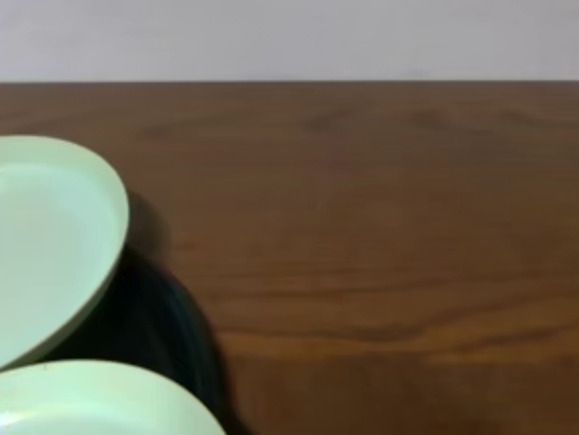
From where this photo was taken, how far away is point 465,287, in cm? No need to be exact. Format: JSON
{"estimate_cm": 37}
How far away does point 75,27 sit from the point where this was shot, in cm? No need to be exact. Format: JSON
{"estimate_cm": 59}
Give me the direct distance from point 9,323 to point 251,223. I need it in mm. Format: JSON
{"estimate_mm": 159}
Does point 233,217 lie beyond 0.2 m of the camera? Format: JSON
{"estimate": true}
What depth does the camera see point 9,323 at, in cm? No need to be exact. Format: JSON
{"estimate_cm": 33}
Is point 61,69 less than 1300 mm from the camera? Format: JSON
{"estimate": true}
